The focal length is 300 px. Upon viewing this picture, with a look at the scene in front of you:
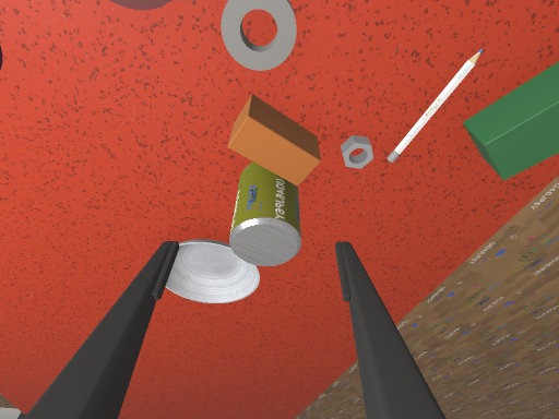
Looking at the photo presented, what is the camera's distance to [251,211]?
29.5cm

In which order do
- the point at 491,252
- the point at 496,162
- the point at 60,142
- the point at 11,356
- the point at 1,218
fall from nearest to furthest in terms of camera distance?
1. the point at 496,162
2. the point at 60,142
3. the point at 1,218
4. the point at 11,356
5. the point at 491,252

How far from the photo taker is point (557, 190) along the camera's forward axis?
1221 mm

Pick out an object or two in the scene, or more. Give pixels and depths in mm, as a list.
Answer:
- nut [360, 157]: 354 mm
- can [265, 218]: 284 mm
- pencil [435, 106]: 310 mm
- bowl [211, 273]: 517 mm
- box [274, 141]: 289 mm

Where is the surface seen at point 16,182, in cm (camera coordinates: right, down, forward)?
(-34.2, -3.5, 39.2)

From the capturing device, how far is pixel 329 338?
2.271 ft

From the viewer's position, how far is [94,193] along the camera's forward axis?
404mm

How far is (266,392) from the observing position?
0.951 meters

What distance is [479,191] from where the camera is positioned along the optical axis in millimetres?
396

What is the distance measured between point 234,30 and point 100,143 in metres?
0.210

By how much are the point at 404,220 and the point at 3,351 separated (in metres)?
0.991

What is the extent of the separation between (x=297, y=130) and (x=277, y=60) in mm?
73

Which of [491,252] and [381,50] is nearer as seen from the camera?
[381,50]

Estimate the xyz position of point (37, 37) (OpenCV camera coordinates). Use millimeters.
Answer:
(-223, -159, 278)

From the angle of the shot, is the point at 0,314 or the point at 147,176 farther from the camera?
the point at 0,314

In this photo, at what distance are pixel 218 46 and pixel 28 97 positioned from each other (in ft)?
0.696

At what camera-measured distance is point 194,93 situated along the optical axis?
0.311 meters

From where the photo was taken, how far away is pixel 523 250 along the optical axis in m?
1.475
